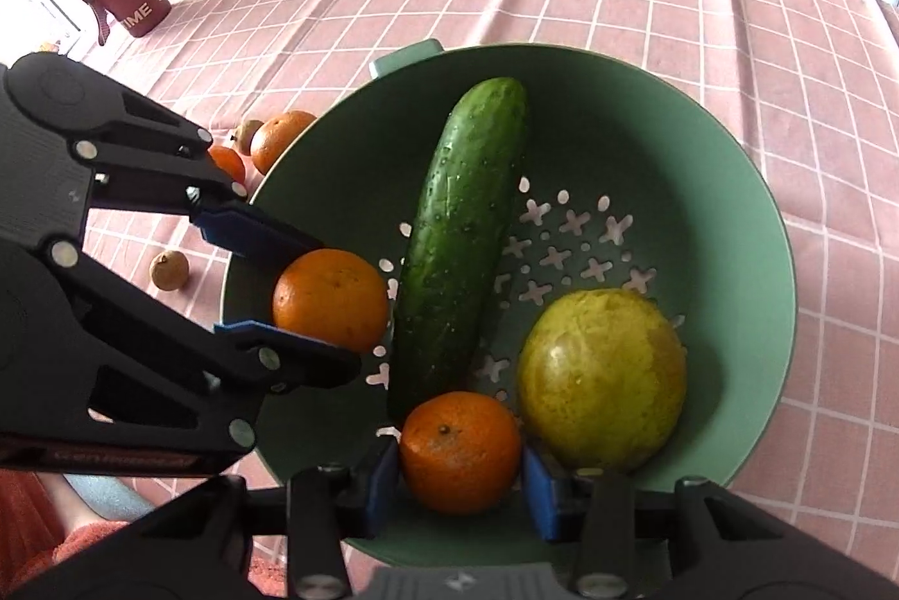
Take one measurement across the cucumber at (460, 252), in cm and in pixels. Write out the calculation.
True span ≈ 3.5 cm
Edges: (410, 239), (498, 262)
Span in pixels = √((498 − 410)² + (262 − 239)²) = 91 px
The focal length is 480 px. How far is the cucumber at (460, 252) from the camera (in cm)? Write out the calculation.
Depth = focal length × true span ÷ span in pixels = 480 × 3.5 ÷ 91 = 18.5 cm
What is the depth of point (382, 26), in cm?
31.7
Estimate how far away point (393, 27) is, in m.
0.314
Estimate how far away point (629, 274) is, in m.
0.218
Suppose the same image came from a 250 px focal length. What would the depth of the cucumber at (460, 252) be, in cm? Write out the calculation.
Depth = focal length × true span ÷ span in pixels = 250 × 3.5 ÷ 91 = 9.6 cm
